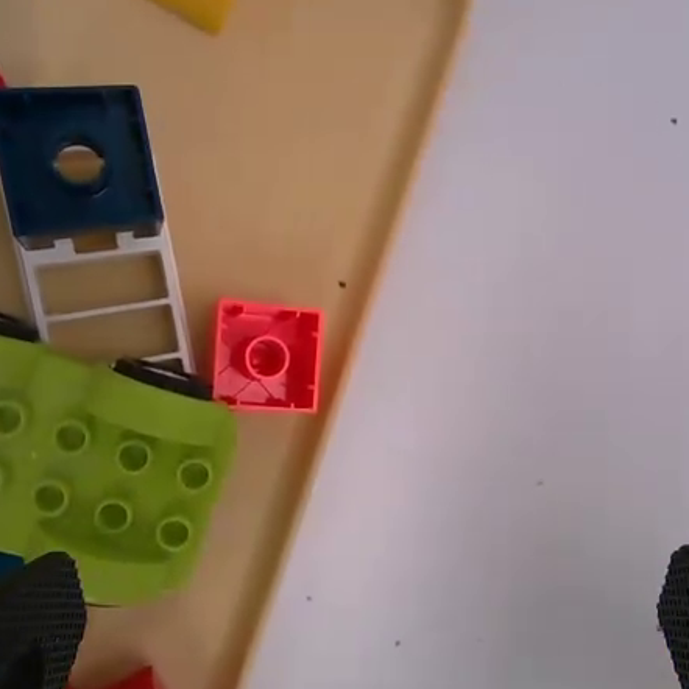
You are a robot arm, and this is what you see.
Input: Camera distance of the small square red block @ (265, 357)?
(A) 0.186 m (B) 0.114 m (C) 0.304 m
Output: A
Input: Follow the gripper's pointing line: does it get within 0.02 m of the small square red block @ (265, 357)?
(A) No (B) Yes
Output: A
